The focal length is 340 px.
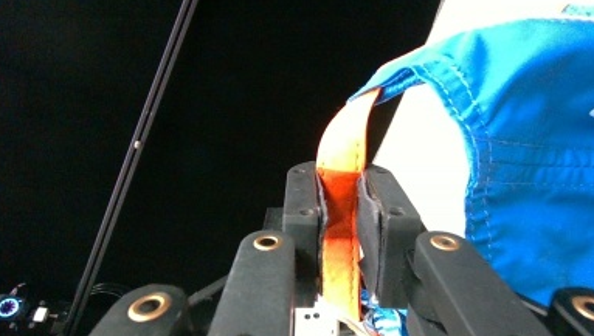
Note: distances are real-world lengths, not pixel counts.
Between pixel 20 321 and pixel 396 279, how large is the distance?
1460 millimetres

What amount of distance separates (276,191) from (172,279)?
20.57 inches

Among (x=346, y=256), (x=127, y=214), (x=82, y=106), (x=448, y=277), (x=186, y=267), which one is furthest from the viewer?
(x=186, y=267)

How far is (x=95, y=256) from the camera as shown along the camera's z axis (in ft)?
3.693

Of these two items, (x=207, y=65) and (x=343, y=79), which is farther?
(x=343, y=79)

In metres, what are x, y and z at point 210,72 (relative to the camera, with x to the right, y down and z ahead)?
(-0.284, -0.316, 1.115)

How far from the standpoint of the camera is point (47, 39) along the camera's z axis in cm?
97.2

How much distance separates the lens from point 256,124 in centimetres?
121.0

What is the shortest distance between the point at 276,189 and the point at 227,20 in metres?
0.618

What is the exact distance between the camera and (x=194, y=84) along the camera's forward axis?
1112 mm

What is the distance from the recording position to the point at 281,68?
1.175m

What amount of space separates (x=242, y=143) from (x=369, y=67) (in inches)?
21.73

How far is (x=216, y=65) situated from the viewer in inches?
43.90

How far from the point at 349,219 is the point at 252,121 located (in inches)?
44.13

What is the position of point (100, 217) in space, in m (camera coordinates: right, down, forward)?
(-0.650, 0.164, 1.131)

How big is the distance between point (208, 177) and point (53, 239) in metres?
0.526

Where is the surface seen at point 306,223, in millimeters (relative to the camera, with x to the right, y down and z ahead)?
(2, 13, 77)

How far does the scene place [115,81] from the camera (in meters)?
1.040

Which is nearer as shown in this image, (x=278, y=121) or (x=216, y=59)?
(x=216, y=59)

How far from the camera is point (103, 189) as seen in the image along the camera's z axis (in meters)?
1.111

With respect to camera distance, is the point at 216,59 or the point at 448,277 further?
the point at 216,59

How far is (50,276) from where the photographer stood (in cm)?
114.5

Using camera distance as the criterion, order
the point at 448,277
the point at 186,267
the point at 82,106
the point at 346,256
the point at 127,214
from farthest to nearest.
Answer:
the point at 186,267, the point at 127,214, the point at 82,106, the point at 346,256, the point at 448,277
